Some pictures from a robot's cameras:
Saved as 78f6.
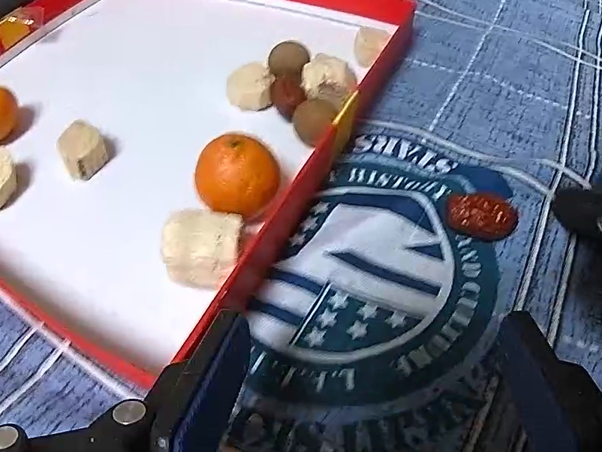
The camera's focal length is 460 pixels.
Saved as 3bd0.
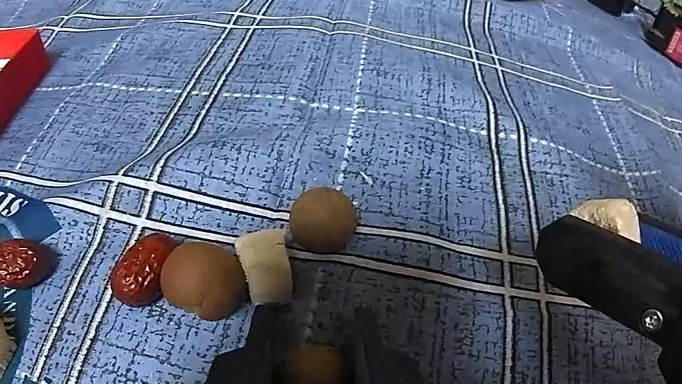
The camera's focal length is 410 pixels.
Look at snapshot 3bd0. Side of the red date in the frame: left.
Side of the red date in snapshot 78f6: right.
